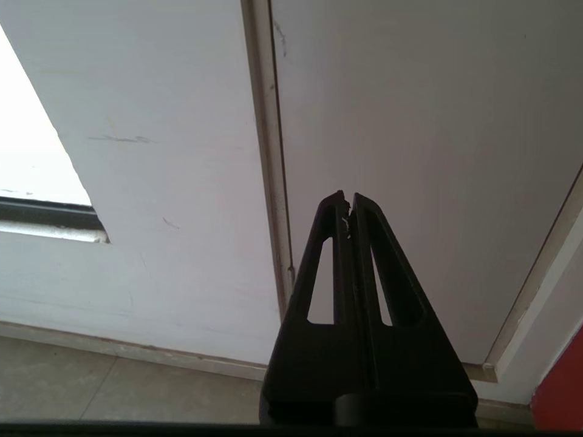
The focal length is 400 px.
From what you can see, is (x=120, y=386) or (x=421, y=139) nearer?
(x=421, y=139)

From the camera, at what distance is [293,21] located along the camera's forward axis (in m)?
0.572

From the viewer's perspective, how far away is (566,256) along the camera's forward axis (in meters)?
0.691

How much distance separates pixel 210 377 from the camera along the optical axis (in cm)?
125.4

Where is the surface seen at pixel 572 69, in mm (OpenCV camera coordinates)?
(386, -205, 524)

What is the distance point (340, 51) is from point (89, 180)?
1.876 feet

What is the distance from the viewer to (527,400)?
999 millimetres

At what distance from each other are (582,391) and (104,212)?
1.057 m

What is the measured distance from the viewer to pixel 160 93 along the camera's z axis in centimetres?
66.2

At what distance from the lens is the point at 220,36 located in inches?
22.78

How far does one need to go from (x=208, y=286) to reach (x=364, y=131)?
1.840ft

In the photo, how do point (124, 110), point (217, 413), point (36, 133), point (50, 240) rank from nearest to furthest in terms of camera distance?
1. point (124, 110)
2. point (36, 133)
3. point (50, 240)
4. point (217, 413)

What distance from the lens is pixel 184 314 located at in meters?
1.099

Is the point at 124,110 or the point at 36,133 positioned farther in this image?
the point at 36,133

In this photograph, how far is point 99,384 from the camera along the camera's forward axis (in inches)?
49.96

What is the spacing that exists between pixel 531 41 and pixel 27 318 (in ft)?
5.107

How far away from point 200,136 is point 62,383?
1.050m

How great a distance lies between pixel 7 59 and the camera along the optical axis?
0.772 metres

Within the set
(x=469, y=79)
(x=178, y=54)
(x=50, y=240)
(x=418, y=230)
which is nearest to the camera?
(x=469, y=79)

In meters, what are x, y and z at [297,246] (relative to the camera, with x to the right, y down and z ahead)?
(0.013, 0.059, 0.859)

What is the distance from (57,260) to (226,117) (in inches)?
27.25

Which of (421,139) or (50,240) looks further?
(50,240)

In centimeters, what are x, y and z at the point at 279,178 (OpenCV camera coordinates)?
(-2.2, -7.8, 76.2)
